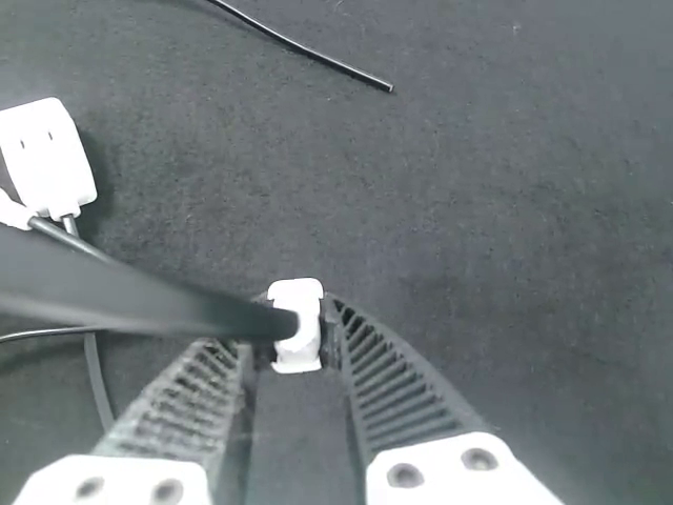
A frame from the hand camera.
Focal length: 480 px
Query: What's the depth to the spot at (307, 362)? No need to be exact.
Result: Roughly 0.12 m.
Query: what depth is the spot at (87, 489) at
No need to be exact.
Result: Roughly 0.07 m.
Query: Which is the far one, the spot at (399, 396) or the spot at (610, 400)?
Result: The spot at (610, 400).
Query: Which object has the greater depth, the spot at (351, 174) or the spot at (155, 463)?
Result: The spot at (351, 174).
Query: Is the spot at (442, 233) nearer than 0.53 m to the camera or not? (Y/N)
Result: Y.
